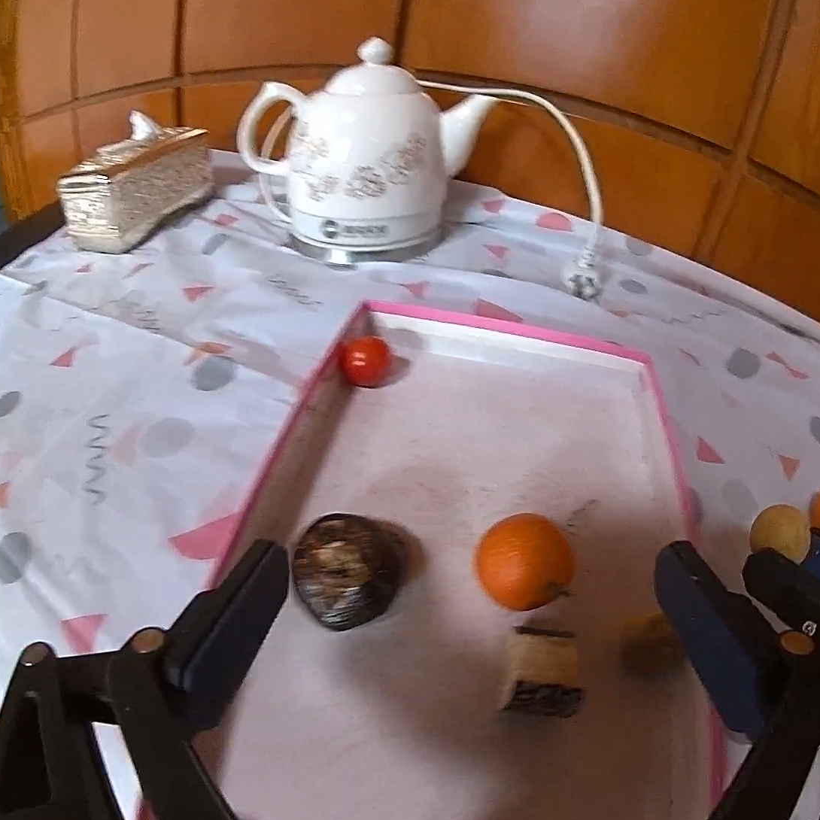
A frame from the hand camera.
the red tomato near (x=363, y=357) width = 3 cm
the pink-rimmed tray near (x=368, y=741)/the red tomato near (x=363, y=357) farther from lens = the red tomato
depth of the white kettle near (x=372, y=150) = 32 cm
